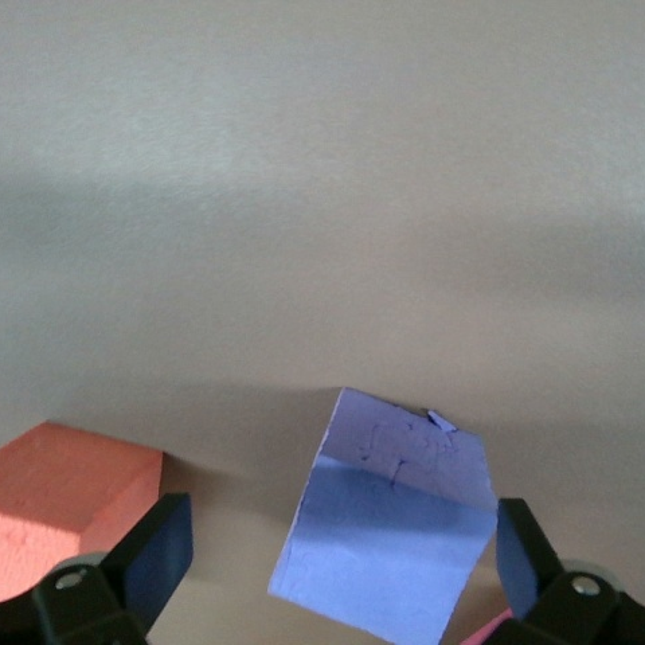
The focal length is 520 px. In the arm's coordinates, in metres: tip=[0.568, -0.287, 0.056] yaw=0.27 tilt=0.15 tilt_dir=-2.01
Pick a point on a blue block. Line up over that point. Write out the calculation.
Blue block: at (387, 530)
Where the gripper would land: (345, 522)
Offset right in the picture ~ 0.013 m
Offset up in the picture ~ -0.003 m
Picture right, in the arm's axes = (cos(yaw), sin(yaw)) = (cos(0.27), sin(0.27)) = (0.964, 0.267)
Picture up, in the arm's axes = (-sin(yaw), cos(yaw)) = (-0.267, 0.964)
Move = offset right * picture right + offset up * picture up = 0.013 * (0.964, 0.267) + (-0.003) * (-0.267, 0.964) = (0.013, 0.001) m
Target = tip + move = (0.568, -0.287) + (0.013, 0.001) = (0.581, -0.286) m
Distance to move = sqrt(0.013**2 + 0.001**2) = 0.013 m
Lined up to begin with (within 0.02 m)? 0.013 < 0.02, so yes
